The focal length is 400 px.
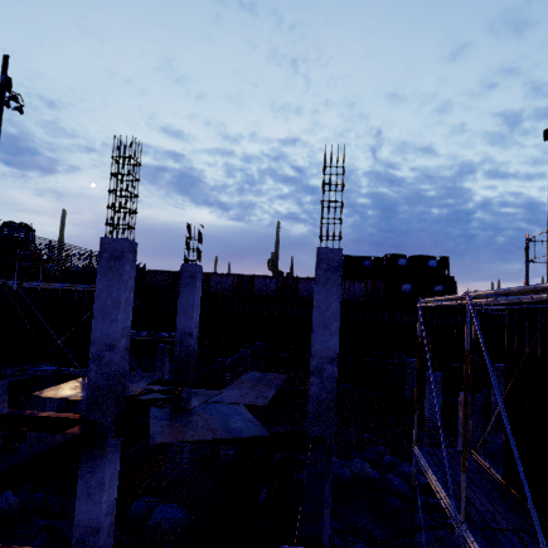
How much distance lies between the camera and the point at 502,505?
23.5ft

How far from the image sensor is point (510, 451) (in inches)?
329

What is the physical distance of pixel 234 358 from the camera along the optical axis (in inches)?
843

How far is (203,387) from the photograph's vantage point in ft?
47.4

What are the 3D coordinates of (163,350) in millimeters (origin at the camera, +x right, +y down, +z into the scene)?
(-6530, 4673, 24864)

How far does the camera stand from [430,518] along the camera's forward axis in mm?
12368

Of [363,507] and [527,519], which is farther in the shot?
[363,507]

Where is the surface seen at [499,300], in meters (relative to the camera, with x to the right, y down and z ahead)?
(3.23, 0.39, 5.46)

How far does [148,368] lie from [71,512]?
64.2 feet

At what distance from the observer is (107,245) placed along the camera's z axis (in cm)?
974

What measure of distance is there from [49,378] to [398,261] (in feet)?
99.7

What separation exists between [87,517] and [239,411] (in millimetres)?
3898

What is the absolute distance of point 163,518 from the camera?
12.1 meters

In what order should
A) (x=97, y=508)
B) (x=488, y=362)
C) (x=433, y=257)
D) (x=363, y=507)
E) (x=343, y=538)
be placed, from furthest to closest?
(x=433, y=257), (x=363, y=507), (x=343, y=538), (x=97, y=508), (x=488, y=362)

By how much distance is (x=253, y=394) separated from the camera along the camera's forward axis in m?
12.4

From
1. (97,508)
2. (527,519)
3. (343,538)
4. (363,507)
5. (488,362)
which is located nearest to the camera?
(488,362)

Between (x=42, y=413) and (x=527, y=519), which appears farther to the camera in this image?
(x=42, y=413)

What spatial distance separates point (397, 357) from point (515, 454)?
23.9 meters

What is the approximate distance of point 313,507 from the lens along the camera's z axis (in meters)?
5.52

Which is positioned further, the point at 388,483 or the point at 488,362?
the point at 388,483

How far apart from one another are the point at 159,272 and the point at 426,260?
25.0 metres

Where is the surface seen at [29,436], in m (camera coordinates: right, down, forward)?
(-8.46, 5.72, 14.90)

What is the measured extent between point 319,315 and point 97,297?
508 cm
